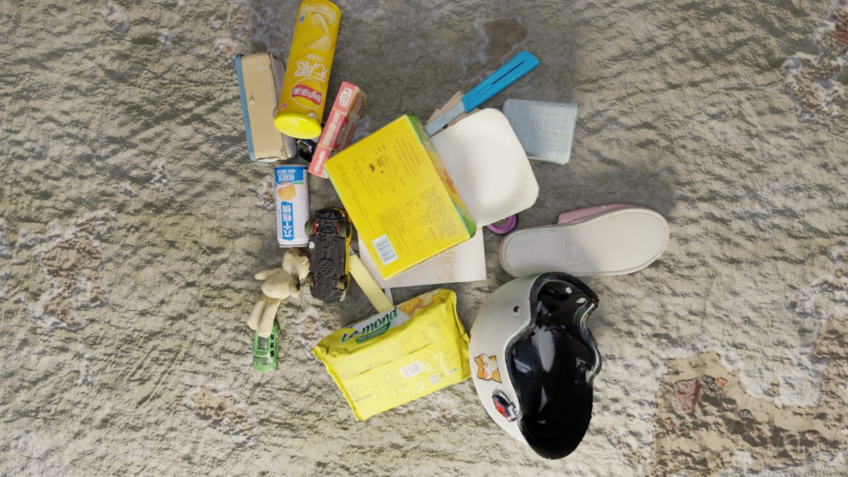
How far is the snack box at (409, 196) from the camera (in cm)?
93.9
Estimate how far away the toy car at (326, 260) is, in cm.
97.1
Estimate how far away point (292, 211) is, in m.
0.976
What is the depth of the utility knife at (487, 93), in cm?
97.7
